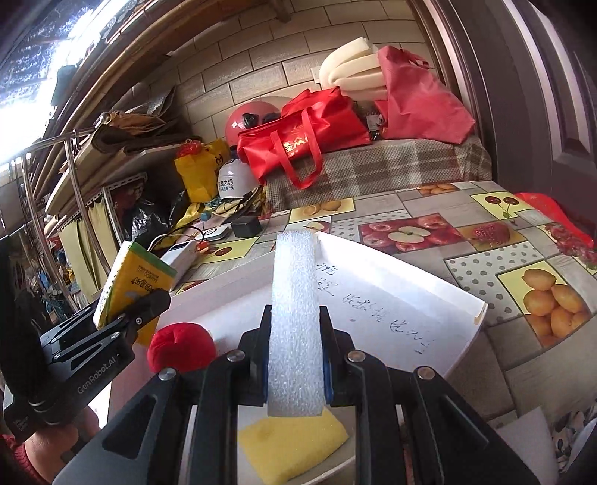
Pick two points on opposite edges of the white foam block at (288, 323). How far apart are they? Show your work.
Actual size ≈ 1.8 cm
Edge pixels: (271, 325), (319, 322)
Size in pixels = sqrt((319 - 271)^2 + (325 - 322)^2) = 48 px
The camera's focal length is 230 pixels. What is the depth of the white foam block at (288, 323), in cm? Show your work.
Distance = focal length * actual size / size in pixels = 230 * 1.8 / 48 = 8.6 cm
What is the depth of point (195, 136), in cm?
99.0
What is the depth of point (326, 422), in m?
0.10
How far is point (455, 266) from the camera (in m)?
0.23
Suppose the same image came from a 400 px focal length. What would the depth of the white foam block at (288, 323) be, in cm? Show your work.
Distance = focal length * actual size / size in pixels = 400 * 1.8 / 48 = 15.0 cm
